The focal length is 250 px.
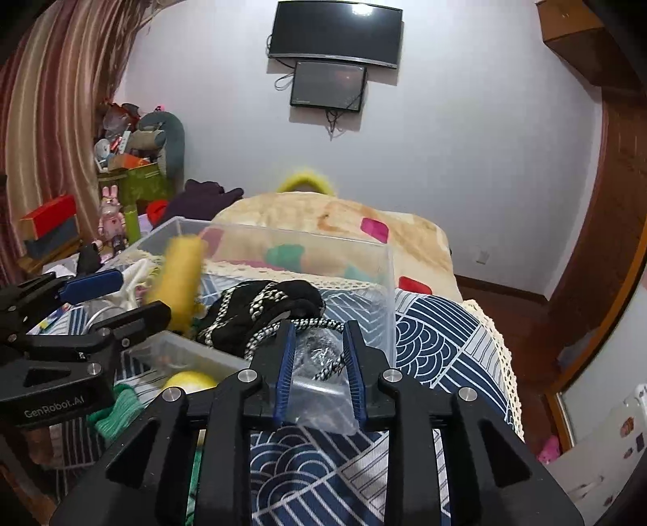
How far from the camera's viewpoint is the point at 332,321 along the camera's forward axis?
172 millimetres

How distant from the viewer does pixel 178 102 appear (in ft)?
4.18

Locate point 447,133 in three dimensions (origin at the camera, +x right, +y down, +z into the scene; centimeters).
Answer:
(76.9, -79.1, 116.5)

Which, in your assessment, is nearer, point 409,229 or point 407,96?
point 409,229

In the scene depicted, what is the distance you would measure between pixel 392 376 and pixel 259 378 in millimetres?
44

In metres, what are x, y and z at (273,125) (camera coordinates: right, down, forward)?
(-0.257, -0.863, 1.321)

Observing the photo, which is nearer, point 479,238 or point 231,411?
point 231,411

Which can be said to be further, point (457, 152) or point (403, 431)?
point (457, 152)

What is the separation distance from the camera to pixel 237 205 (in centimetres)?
72.6

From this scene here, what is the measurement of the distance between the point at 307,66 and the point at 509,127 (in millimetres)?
1283

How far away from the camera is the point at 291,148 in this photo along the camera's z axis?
1384 mm

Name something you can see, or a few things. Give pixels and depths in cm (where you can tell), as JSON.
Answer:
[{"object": "beige blanket", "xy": [344, 219], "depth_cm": 70.6}, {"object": "clear plastic bin", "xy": [386, 283]}, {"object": "checked cord", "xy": [259, 305]}, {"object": "yellow ball", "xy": [188, 382], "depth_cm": 12.4}, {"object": "green knit cloth", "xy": [117, 413]}]

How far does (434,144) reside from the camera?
3.993ft

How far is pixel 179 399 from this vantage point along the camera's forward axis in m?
0.06

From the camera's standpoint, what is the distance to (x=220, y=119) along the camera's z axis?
52.36 inches

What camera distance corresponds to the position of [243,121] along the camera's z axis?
1.33 meters

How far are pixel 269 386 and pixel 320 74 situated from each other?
1478 mm

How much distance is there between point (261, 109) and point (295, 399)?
1582 mm
